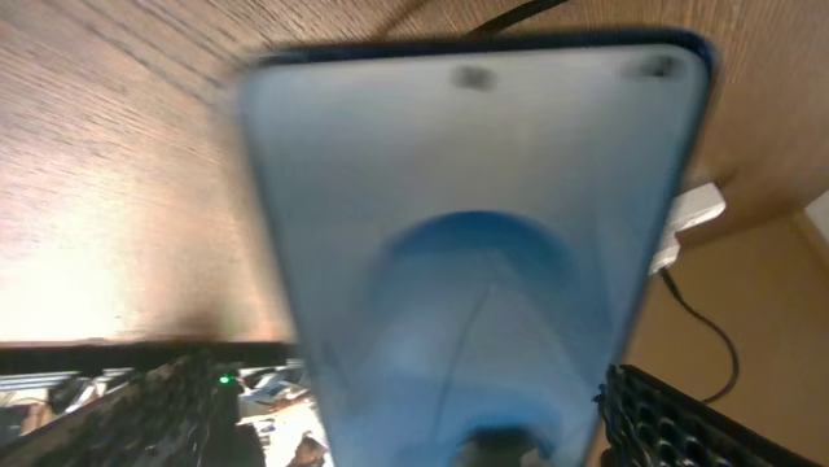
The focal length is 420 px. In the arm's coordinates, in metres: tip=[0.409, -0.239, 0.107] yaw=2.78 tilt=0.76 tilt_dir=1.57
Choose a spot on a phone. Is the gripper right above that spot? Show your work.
Phone: pixel (435, 261)
Spot straight below the gripper: (305, 30)
Gap right in the picture ≈ 0.009 m
Gap up in the picture ≈ 0.030 m (measured in the arm's xy plane; from this camera angle, the point appears below the landing spot)
Picture right, in the arm's axes = (cos(yaw), sin(yaw)) = (cos(2.78), sin(2.78)) = (-0.935, 0.354)
Picture up, in the arm's axes = (-sin(yaw), cos(yaw)) = (-0.354, -0.935)
Move = gap right × picture right + gap up × picture up = 0.009 × (-0.935, 0.354) + 0.030 × (-0.354, -0.935) = (-0.019, -0.025) m
Target = tip + move = (0.409, -0.239) + (-0.019, -0.025) = (0.390, -0.264) m
Distance to move = √((-0.019)² + (-0.025)²) = 0.031 m
Lined up (within 0.02 m)? 0.031 ≥ 0.02, so no
